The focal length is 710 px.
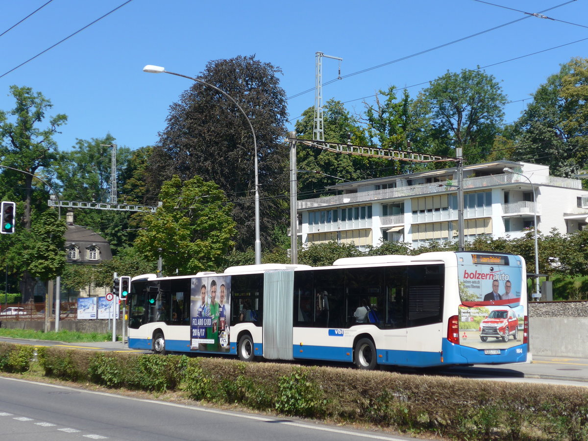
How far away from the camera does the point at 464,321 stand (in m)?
16.3

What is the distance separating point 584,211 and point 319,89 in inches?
1588

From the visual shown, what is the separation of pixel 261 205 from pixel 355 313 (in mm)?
35190

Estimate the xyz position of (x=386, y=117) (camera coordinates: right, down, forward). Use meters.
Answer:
(10.08, -11.14, 76.88)

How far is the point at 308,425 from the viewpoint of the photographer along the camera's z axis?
11.2 metres

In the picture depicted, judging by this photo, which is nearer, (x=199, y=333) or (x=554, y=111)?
(x=199, y=333)

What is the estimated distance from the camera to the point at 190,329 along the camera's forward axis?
24.8 metres

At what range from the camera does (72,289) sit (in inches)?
2685

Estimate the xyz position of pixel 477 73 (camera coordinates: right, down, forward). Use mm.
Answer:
(20238, -16185, 78125)

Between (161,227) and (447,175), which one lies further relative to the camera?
(447,175)

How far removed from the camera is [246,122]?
171ft

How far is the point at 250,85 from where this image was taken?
55031 mm

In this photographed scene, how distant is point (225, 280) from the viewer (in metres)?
23.8

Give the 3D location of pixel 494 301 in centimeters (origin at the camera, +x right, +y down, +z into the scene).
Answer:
(481, 195, 1702)

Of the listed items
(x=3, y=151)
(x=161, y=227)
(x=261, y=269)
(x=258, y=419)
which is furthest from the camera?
(x=3, y=151)

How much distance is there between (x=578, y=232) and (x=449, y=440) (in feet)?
134

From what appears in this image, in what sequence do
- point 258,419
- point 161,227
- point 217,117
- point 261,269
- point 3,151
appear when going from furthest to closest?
point 3,151
point 217,117
point 161,227
point 261,269
point 258,419

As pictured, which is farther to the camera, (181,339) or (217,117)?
(217,117)

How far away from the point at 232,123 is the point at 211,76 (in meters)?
4.77

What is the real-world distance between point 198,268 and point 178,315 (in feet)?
52.4

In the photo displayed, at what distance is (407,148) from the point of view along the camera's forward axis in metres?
76.1

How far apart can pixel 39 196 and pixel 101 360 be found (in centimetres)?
6122

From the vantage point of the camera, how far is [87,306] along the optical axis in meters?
51.1
